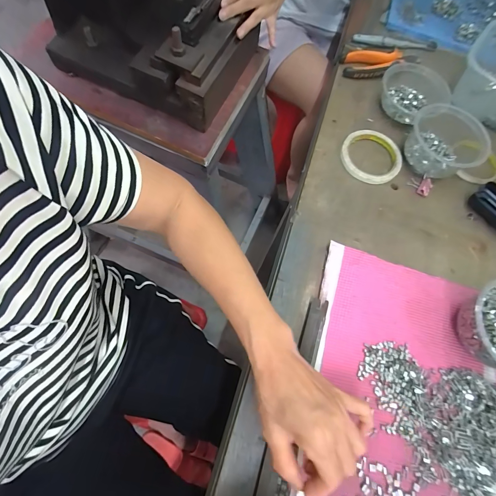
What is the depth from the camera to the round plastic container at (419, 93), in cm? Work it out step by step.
Edges: (380, 93), (451, 93)
Actual size across the line of sight ≈ 12.0 cm
Size in the image = 451 − 380 = 71 px
Focal length ≈ 290 px
Depth = focal length × actual size / size in the image = 290 × 12.0 / 71 = 49.0 cm
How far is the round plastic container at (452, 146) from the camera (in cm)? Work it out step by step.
Edges: (404, 143), (491, 143)
Actual size across the line of sight ≈ 14.1 cm
Size in the image = 491 − 404 = 87 px
Depth = focal length × actual size / size in the image = 290 × 14.1 / 87 = 47.0 cm
